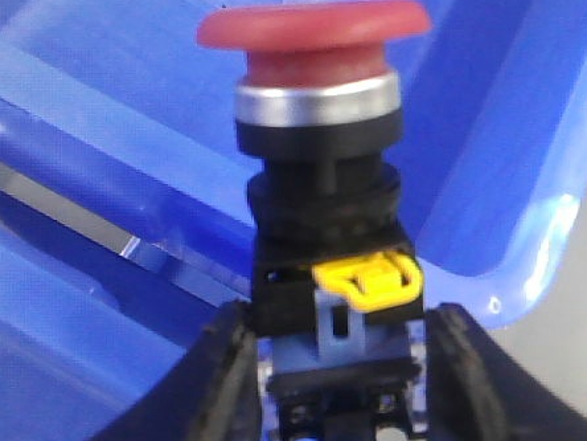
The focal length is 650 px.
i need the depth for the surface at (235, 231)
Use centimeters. 20.6
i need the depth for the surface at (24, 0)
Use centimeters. 40.4
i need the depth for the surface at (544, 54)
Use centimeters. 30.1
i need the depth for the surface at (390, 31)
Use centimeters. 10.3
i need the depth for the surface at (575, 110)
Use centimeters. 21.1
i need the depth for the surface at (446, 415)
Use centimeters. 10.7
